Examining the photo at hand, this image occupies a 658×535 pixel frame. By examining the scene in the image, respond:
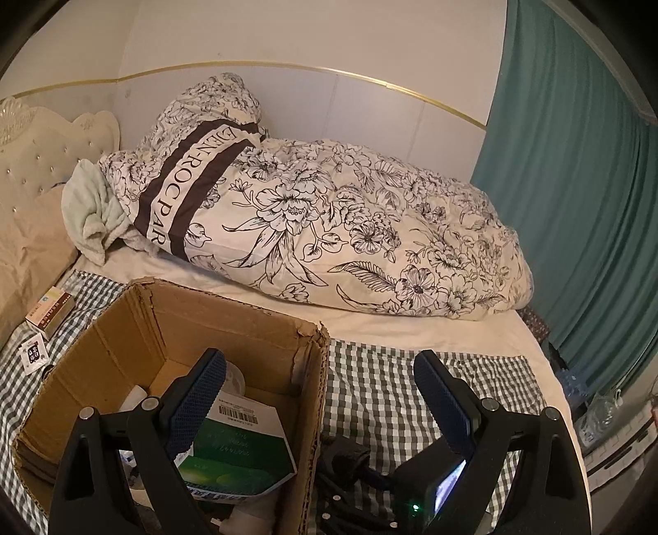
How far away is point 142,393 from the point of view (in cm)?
24.1

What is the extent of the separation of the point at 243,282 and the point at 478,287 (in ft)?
1.720

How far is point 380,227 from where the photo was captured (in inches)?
19.19

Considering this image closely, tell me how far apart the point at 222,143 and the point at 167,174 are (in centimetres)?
13.4

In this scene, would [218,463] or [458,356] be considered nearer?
[218,463]

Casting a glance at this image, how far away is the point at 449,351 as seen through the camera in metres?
0.450

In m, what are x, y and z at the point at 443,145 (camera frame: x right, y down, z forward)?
(0.576, -0.635, 0.945)

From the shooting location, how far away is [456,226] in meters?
0.598

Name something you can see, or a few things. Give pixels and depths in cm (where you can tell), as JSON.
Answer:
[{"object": "small medicine box", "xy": [49, 313]}, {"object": "teal curtain", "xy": [575, 205]}, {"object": "green-and-white carton", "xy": [238, 452], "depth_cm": 14.3}, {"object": "floral duvet", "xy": [329, 230], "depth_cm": 45.7}, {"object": "open cardboard box", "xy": [230, 316], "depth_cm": 25.0}, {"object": "white sachet", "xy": [33, 354]}]

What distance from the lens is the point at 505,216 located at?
43.65 inches

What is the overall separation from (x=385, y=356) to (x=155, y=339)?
0.368m

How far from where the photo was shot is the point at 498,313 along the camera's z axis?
58.5 centimetres

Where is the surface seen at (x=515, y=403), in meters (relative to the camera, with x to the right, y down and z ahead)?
(0.382, 0.234, 0.341)

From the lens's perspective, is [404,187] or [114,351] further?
[404,187]

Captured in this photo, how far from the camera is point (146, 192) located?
15.08 inches

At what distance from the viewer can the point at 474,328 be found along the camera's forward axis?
0.534 m

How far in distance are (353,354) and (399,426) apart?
0.489 ft

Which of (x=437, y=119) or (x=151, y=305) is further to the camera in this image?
(x=437, y=119)
